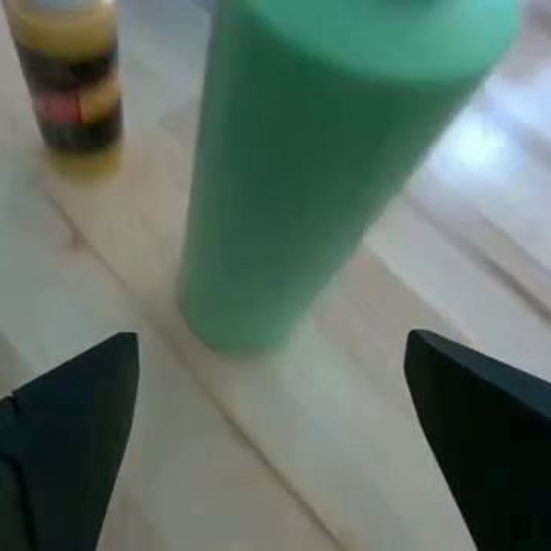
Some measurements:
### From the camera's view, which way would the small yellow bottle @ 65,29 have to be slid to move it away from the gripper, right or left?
left

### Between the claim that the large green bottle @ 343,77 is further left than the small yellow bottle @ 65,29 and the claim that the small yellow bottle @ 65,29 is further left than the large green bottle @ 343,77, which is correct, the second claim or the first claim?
the second claim

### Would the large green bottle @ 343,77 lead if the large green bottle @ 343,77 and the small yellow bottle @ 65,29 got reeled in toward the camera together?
yes

